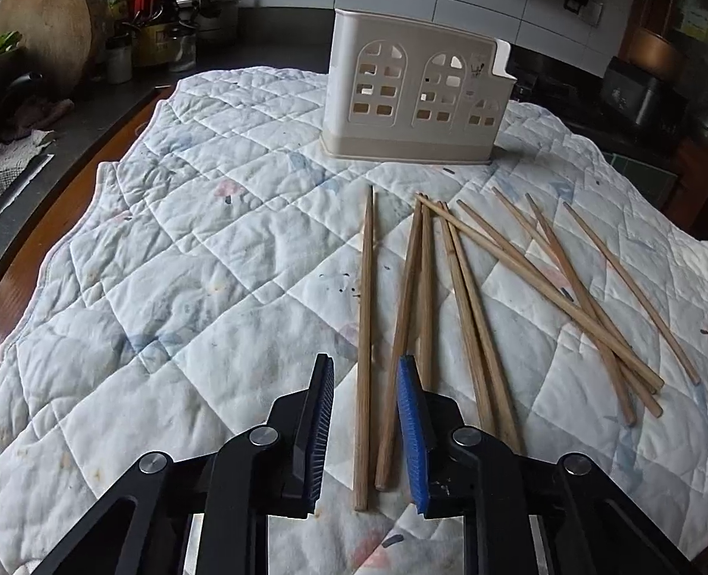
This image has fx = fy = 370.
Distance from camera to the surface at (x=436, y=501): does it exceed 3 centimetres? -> Yes.
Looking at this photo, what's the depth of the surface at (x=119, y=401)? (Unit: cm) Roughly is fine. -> About 15 centimetres.
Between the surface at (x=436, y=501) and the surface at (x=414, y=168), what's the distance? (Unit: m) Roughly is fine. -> About 0.32 metres.
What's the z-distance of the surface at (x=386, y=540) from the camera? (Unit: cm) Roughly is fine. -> About 13 centimetres.
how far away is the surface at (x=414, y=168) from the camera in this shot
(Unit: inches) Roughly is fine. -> About 14 inches.
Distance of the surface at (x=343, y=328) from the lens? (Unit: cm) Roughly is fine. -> About 20 centimetres.
